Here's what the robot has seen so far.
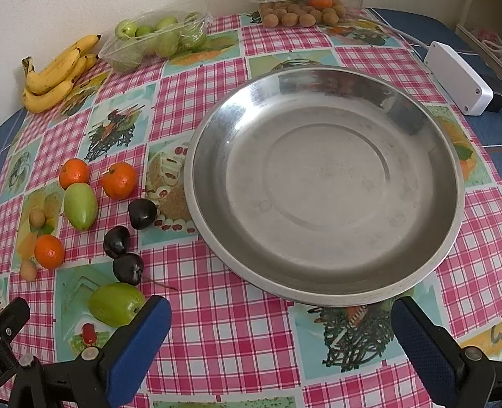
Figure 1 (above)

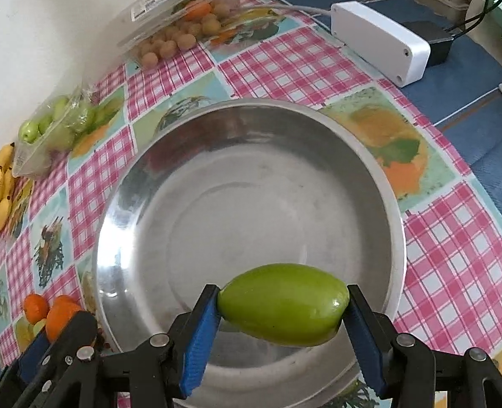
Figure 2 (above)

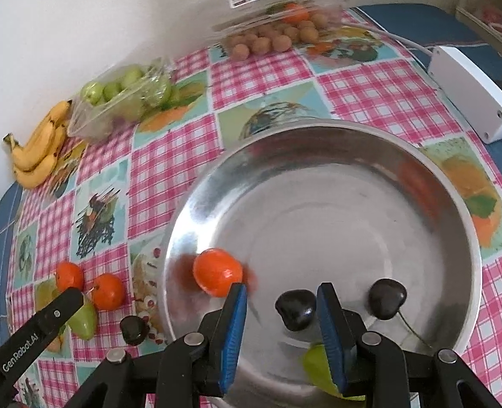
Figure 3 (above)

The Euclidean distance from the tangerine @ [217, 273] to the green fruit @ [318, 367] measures 9.1 centimetres.
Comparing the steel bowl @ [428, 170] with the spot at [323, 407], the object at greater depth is the steel bowl @ [428, 170].
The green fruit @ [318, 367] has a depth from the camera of 12.9 centimetres.
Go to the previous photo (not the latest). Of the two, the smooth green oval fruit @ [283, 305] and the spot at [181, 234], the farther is the spot at [181, 234].
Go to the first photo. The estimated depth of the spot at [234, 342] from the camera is 16.5 centimetres.
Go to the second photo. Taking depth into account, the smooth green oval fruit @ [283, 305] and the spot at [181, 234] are 13.4 centimetres apart.
